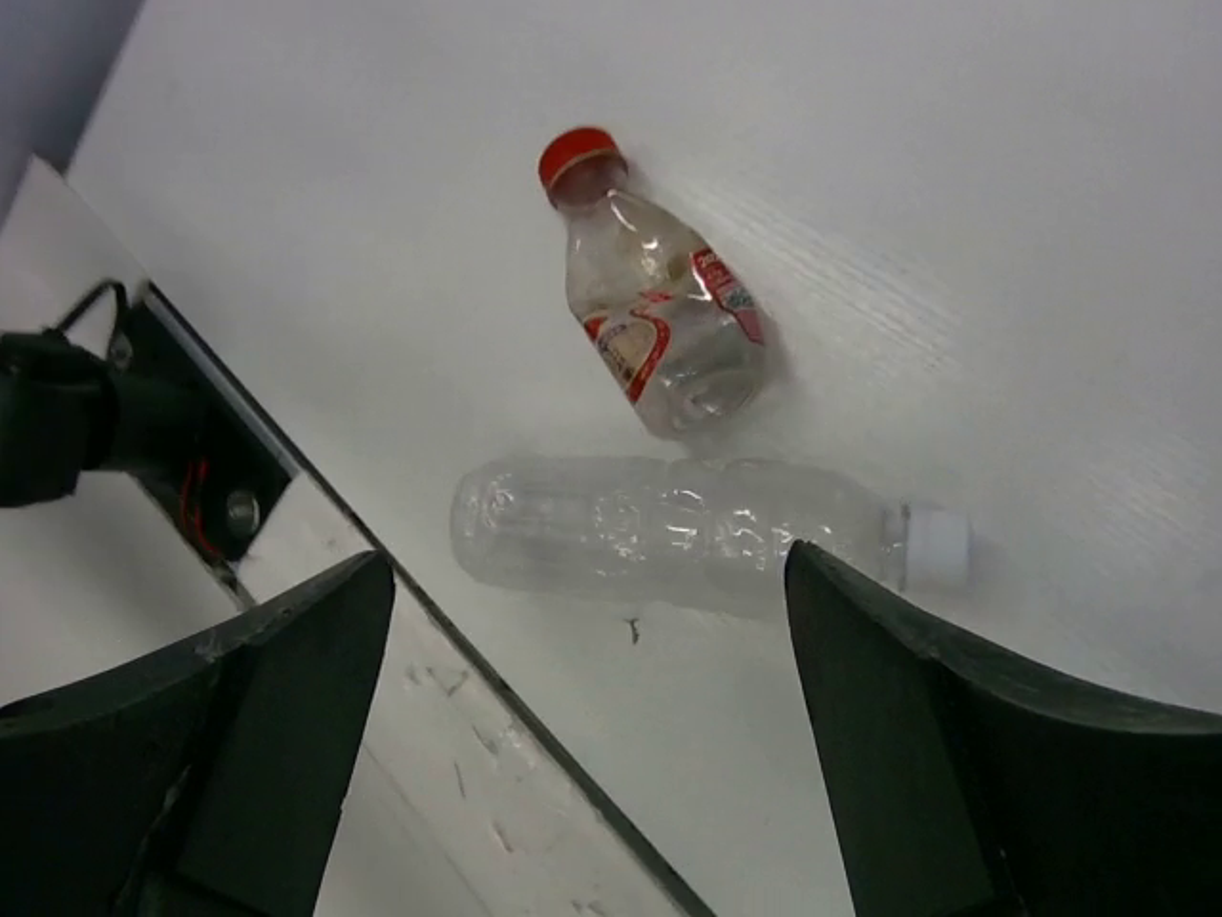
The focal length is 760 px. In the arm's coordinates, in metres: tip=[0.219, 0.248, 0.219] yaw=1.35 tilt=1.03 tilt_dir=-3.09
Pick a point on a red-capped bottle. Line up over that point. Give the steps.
Red-capped bottle: at (661, 318)
Going straight down, the gripper lands at: (766, 549)
Error right in the picture ~ -0.037 m
Error up in the picture ~ 0.091 m
Picture right, in the arm's axes = (cos(yaw), sin(yaw)) = (cos(1.35), sin(1.35)) = (0.219, 0.976)
Picture up, in the arm's axes = (-sin(yaw), cos(yaw)) = (-0.976, 0.219)
Move = error right * picture right + error up * picture up = -0.037 * (0.219, 0.976) + 0.091 * (-0.976, 0.219) = (-0.097, -0.016) m
Target = tip + move = (0.219, 0.248) + (-0.097, -0.016) = (0.122, 0.232) m
Length of the move = sqrt((-0.097)**2 + (-0.016)**2) = 0.098 m
Lined up before the move (within 0.02 m)? 0.098 >= 0.02, so no
